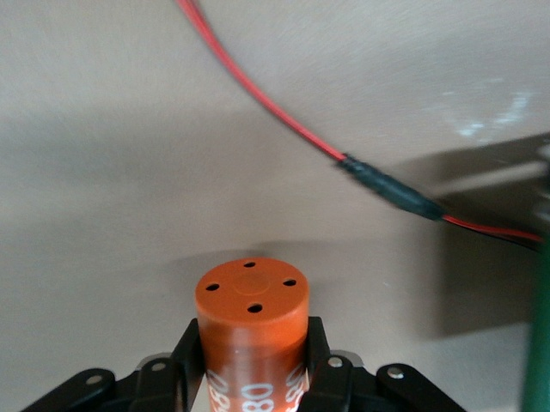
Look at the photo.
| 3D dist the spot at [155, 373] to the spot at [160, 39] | 13 centimeters |
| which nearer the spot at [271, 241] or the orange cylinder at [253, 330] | the orange cylinder at [253, 330] |
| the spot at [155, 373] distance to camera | 11 centimeters |
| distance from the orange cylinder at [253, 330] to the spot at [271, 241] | 6 centimeters |
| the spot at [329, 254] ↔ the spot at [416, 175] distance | 6 centimeters |
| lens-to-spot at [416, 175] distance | 16 centimeters |
